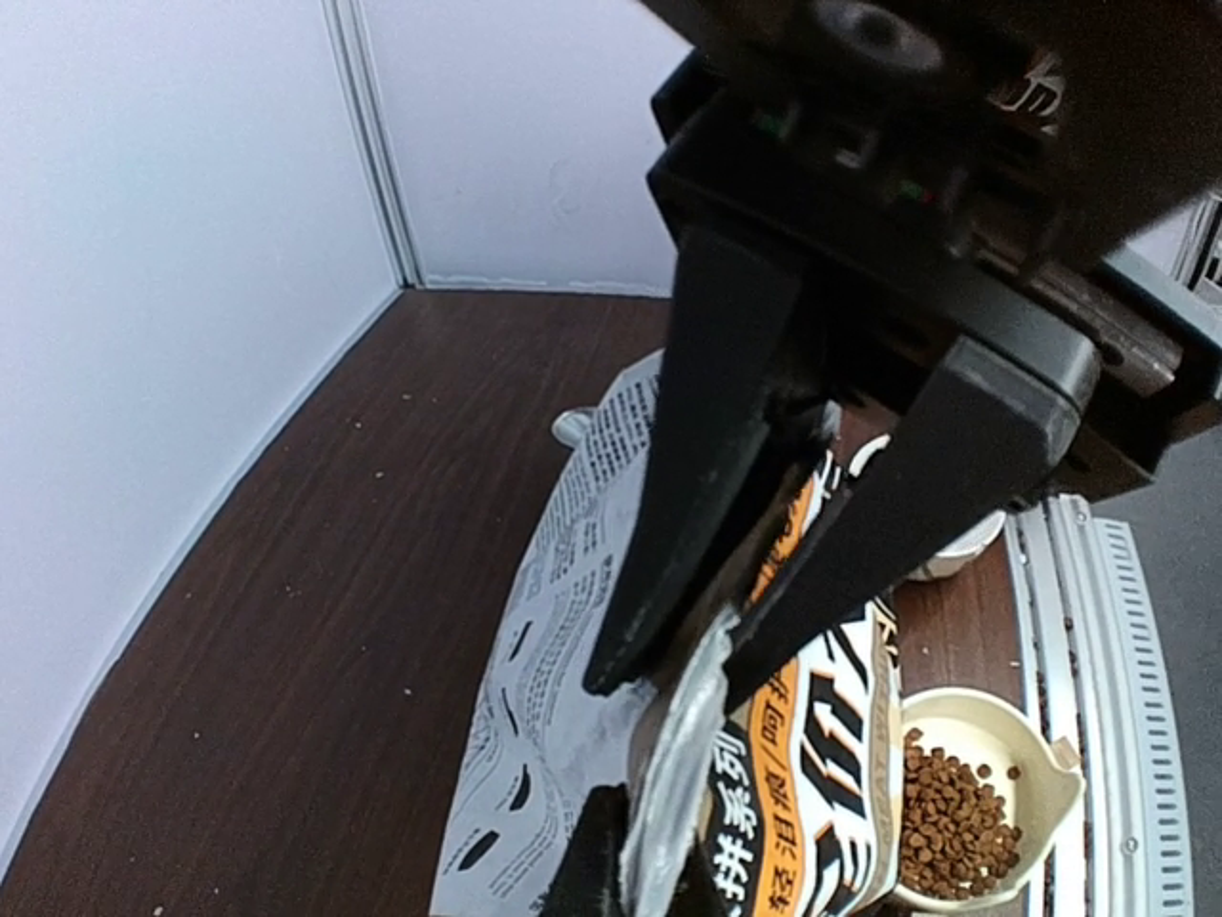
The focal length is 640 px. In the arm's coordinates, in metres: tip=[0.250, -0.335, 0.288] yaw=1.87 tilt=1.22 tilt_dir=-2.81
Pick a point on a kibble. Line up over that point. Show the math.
Kibble: at (957, 839)
Spot straight below the gripper: below the image
Offset right in the image ≈ 0.149 m
Offset up in the image ≈ 0.033 m
Image right, in the arm's axes = (cos(yaw), sin(yaw)) = (cos(1.87), sin(1.87)) = (-0.295, 0.956)
Image up, in the arm's axes = (-sin(yaw), cos(yaw)) = (-0.956, -0.295)
Move = offset right · image right + offset up · image up = 0.149 · (-0.295, 0.956) + 0.033 · (-0.956, -0.295) = (-0.076, 0.133) m
New position = tip + move = (0.250, -0.335) + (-0.076, 0.133) = (0.174, -0.202) m
Distance to move = √((-0.076)² + 0.133²) = 0.153 m
Already lined up (within 0.02 m)? 0.153 ≥ 0.02, so no
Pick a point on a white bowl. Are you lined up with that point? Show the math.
White bowl: at (978, 726)
Spot straight below the gripper: below the image
Offset right in the image ≈ 0.181 m
Offset up in the image ≈ 0.099 m
Image right, in the arm's axes = (cos(yaw), sin(yaw)) = (cos(1.87), sin(1.87)) = (-0.295, 0.956)
Image up, in the arm's axes = (-sin(yaw), cos(yaw)) = (-0.956, -0.295)
Move = offset right · image right + offset up · image up = 0.181 · (-0.295, 0.956) + 0.099 · (-0.956, -0.295) = (-0.148, 0.144) m
New position = tip + move = (0.250, -0.335) + (-0.148, 0.144) = (0.102, -0.191) m
Distance to move = √((-0.148)² + 0.144²) = 0.206 m
Lined up (within 0.02 m)? 0.206 ≥ 0.02, so no
